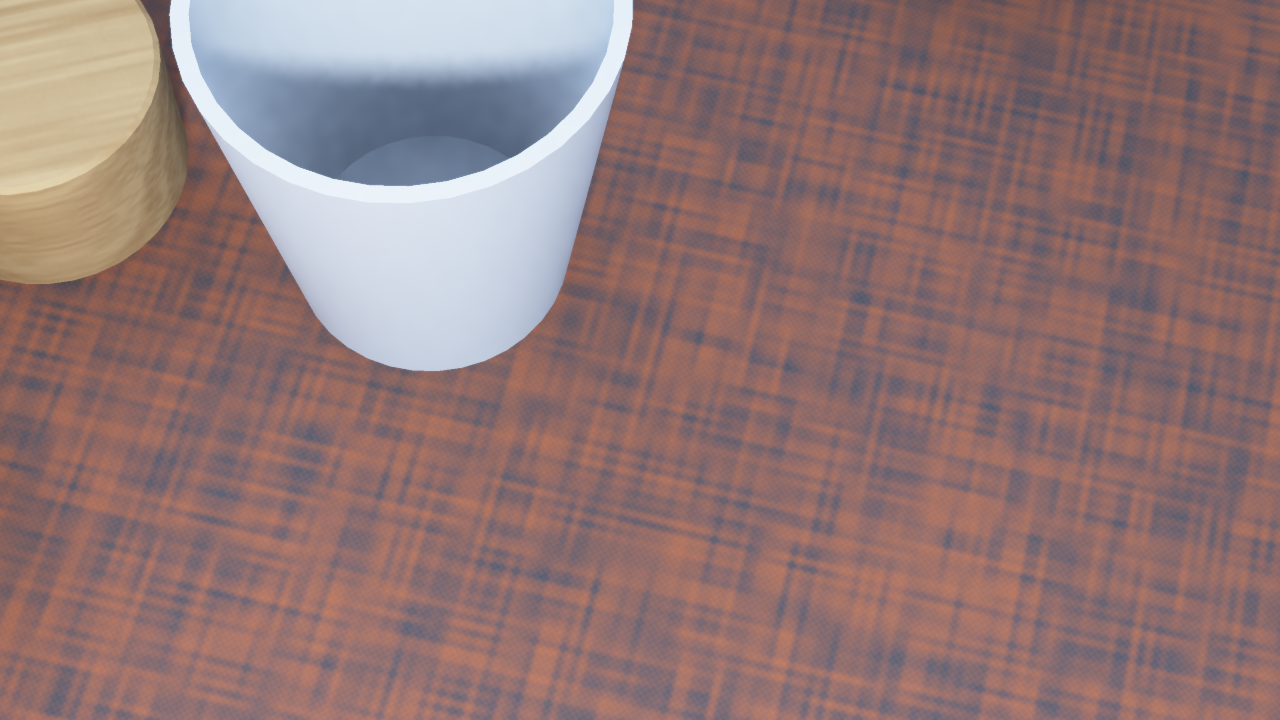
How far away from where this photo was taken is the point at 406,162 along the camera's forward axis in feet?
1.502

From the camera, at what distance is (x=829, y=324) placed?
1.471ft

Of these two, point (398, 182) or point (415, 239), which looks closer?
point (415, 239)

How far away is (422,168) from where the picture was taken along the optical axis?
45.7 centimetres

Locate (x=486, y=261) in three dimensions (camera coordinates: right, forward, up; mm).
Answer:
(-26, 396, 16)

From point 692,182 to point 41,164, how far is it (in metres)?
0.123

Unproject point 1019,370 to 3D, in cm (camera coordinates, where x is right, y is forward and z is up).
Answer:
(7.1, 44.5, -0.2)

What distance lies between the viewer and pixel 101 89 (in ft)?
1.401

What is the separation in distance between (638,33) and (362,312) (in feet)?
0.315

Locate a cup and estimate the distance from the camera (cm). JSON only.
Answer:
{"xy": [412, 128], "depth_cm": 45.8}

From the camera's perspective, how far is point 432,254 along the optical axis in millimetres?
386

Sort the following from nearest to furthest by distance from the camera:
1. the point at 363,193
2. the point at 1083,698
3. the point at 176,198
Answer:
the point at 363,193
the point at 1083,698
the point at 176,198

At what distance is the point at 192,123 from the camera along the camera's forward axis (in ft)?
1.527

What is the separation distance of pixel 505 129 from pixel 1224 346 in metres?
0.142

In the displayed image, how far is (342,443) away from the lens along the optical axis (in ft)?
1.430

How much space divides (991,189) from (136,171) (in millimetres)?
163

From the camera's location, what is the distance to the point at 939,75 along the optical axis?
474 millimetres
